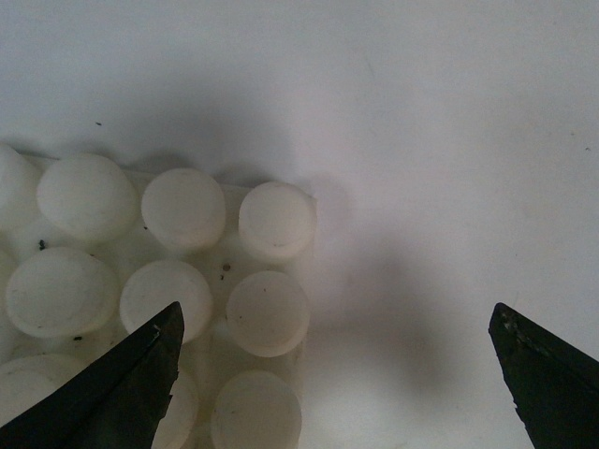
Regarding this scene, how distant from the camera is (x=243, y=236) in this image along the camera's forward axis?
12.7cm

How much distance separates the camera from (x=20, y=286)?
0.376ft

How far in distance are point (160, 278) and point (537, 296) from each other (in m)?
0.150

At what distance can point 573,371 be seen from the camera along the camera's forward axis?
0.073 metres

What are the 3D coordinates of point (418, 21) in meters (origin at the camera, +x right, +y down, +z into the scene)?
(0.062, -0.108, 0.193)

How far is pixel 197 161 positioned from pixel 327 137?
0.191 ft

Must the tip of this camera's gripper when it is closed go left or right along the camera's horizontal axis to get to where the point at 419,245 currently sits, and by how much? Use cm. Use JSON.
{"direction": "right", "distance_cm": 4.3}

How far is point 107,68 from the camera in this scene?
0.166 meters

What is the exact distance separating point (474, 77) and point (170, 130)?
0.486 feet

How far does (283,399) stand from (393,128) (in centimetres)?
12.5

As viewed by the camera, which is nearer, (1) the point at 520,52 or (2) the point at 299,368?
(2) the point at 299,368

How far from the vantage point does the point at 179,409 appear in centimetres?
11.4

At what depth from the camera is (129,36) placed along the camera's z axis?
0.567 ft

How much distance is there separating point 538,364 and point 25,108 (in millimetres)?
201

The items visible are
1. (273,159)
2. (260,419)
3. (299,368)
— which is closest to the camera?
(260,419)

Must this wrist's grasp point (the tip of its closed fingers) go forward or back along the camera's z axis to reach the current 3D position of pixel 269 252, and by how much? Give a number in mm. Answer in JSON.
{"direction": "forward", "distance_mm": 26}

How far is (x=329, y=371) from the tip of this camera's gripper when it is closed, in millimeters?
50

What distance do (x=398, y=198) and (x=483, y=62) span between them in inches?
3.53

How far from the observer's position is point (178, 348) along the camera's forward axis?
0.316 ft

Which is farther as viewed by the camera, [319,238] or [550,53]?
[550,53]

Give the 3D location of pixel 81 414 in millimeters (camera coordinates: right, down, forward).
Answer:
(-37, 31, 62)

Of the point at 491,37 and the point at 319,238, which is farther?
the point at 491,37

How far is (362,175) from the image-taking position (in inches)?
6.47

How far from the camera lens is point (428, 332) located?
0.481 ft

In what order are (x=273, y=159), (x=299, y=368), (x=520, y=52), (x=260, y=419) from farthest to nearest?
(x=520, y=52) > (x=273, y=159) > (x=299, y=368) > (x=260, y=419)

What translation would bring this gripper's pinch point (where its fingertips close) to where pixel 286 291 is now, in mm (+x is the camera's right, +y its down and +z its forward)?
(-12, -2, 22)

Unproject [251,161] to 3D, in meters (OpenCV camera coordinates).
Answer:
(-0.021, -0.029, 0.161)
